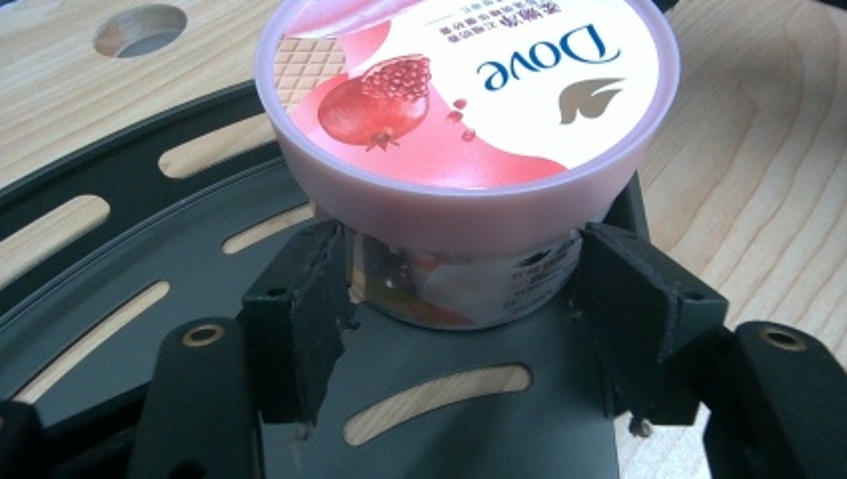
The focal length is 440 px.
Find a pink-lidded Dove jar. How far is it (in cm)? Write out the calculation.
Position in the image: (466, 112)
Edges: (288, 164), (638, 164)
Span in pixels = 638 - 288 = 350 px
Real span ≈ 7.4 cm
Depth = focal length * real span / span in pixels = 440 * 7.4 / 350 = 9.3 cm
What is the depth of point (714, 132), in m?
0.18
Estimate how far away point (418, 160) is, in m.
0.08
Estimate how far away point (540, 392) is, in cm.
12.7
